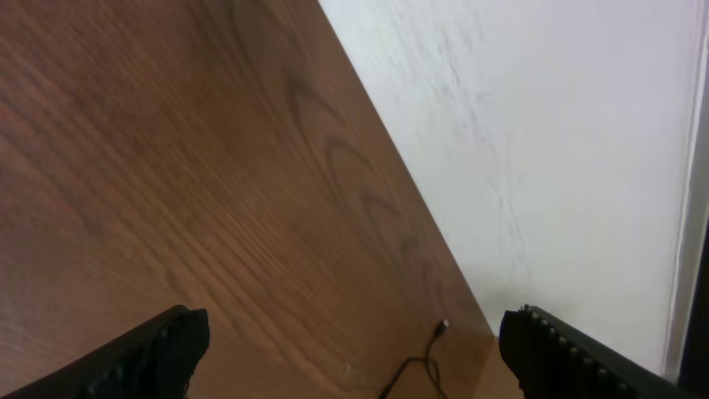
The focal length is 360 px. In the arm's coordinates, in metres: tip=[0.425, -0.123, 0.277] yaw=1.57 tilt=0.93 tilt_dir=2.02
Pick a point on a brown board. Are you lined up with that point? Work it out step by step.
Brown board: at (207, 188)
Spot straight below the gripper: (73, 217)
Gap right in the image ≈ 0.108 m
Gap up in the image ≈ 0.017 m
Image right, in the arm's axes = (cos(yaw), sin(yaw)) = (cos(1.57), sin(1.57)) = (0.001, 1.000)
Image up, in the arm's axes = (-sin(yaw), cos(yaw)) = (-1.000, 0.001)
Move = gap right × image right + gap up × image up = 0.108 × (0.001, 1.000) + 0.017 × (-1.000, 0.001) = (-0.017, 0.108) m
New position = tip + move = (0.425, -0.123) + (-0.017, 0.108) = (0.408, -0.015) m
Distance to move = √((-0.017)² + 0.108²) = 0.109 m
Lined up (within 0.02 m)? 0.109 ≥ 0.02, so no
